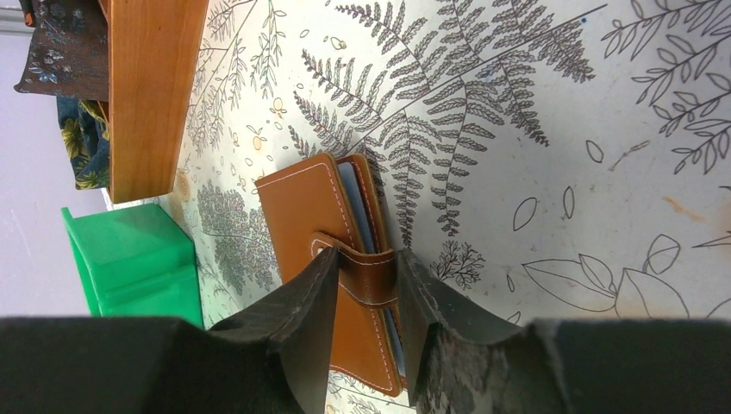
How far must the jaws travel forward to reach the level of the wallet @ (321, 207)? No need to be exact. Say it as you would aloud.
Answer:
two centimetres
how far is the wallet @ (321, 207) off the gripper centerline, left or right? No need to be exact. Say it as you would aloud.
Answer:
two centimetres left
